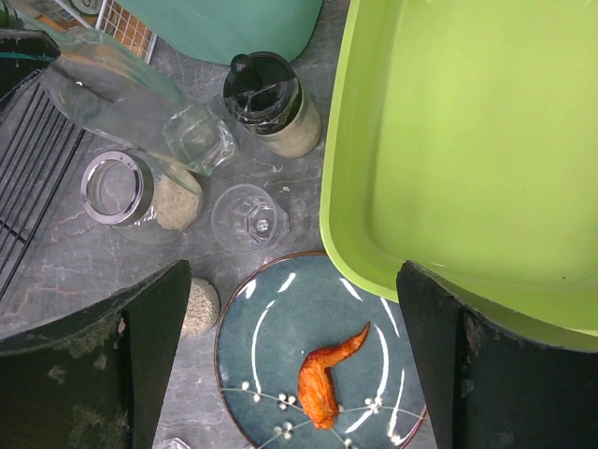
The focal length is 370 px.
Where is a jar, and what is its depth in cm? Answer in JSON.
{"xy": [148, 198], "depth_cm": 32.8}
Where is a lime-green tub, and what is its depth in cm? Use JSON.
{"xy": [462, 161], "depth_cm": 35.1}
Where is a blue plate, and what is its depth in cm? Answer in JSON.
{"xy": [295, 308], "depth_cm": 37.4}
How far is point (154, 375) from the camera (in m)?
0.11
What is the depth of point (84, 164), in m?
0.47
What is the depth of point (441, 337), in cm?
10.6
